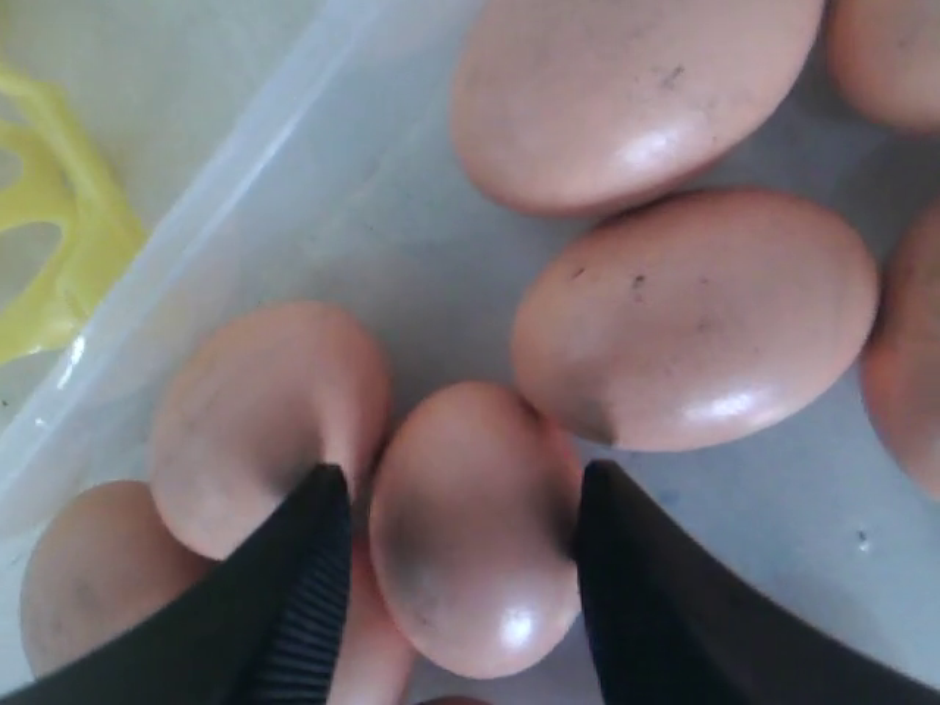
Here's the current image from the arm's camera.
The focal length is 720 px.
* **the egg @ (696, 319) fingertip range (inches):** 1.9
